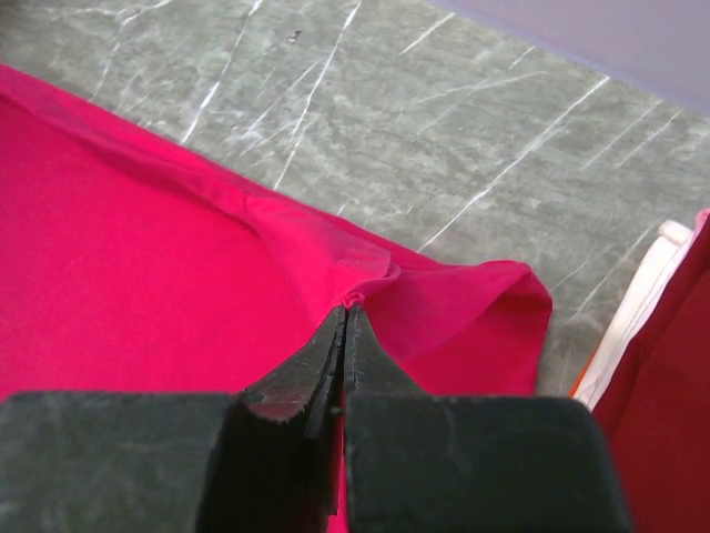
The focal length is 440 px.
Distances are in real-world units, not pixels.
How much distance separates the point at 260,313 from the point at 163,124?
0.713 feet

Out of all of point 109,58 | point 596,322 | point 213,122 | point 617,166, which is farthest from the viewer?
point 109,58

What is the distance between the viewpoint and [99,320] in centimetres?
38.0

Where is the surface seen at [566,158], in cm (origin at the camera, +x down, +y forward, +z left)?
(-8.7, 35.8, -16.7)

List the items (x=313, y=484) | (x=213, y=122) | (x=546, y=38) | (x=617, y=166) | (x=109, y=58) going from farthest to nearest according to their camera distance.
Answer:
(x=109, y=58) → (x=213, y=122) → (x=546, y=38) → (x=617, y=166) → (x=313, y=484)

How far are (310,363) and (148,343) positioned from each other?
0.327m

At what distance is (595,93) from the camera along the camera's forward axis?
1.204 ft

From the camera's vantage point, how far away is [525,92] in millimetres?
376

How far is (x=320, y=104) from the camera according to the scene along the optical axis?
1.321 ft

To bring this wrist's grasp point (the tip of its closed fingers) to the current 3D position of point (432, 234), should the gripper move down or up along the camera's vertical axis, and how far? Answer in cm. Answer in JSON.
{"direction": "up", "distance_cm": 4.2}

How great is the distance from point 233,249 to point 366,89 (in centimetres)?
18.8

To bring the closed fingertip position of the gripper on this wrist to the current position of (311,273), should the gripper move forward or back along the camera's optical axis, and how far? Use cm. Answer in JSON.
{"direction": "forward", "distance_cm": 8.0}

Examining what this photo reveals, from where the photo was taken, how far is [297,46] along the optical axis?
1.382 feet

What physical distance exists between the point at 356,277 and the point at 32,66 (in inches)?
19.27

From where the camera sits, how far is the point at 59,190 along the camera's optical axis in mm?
417

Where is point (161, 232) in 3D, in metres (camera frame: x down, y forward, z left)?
(-0.028, 0.389, 0.181)

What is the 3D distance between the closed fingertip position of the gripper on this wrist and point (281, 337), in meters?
0.215

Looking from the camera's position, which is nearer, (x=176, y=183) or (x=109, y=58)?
(x=176, y=183)

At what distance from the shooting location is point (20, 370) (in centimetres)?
38.1

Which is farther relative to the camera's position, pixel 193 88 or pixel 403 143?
pixel 193 88

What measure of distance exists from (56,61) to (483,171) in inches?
18.14

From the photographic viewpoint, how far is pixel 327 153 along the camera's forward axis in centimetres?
39.0

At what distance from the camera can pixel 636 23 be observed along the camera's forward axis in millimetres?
367

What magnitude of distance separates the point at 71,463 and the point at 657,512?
25.4 cm

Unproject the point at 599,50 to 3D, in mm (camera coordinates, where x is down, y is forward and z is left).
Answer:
(-182, 368, -201)

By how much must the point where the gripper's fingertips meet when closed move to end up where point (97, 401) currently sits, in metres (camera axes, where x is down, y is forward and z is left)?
(-0.008, -0.115, 0.016)

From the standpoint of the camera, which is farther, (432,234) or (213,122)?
(213,122)
